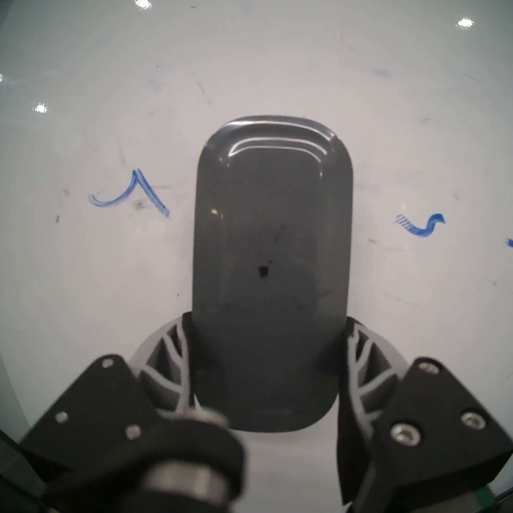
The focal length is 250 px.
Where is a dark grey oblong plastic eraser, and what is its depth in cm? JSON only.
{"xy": [274, 176], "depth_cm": 9.1}
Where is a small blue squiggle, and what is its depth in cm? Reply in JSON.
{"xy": [436, 217], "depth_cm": 11.1}
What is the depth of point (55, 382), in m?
0.17
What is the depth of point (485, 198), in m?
0.11
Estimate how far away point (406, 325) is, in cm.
12.3
